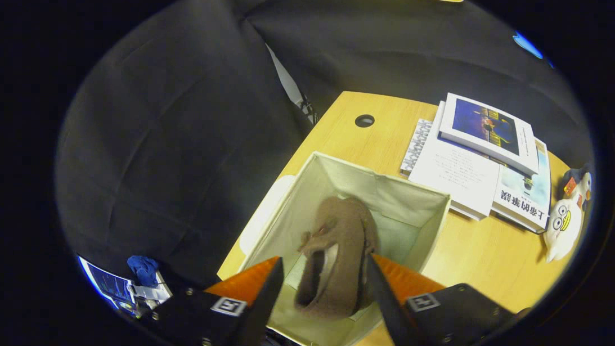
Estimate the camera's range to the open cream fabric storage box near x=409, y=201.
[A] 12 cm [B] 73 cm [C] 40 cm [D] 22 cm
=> D
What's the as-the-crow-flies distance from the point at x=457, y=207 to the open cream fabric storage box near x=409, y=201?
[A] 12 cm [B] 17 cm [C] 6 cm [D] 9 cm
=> A
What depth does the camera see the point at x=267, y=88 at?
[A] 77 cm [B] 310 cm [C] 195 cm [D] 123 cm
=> A
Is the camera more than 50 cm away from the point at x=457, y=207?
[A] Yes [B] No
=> B
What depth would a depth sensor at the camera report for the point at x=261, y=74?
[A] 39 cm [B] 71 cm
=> B
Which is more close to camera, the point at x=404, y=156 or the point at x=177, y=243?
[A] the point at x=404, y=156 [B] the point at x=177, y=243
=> A
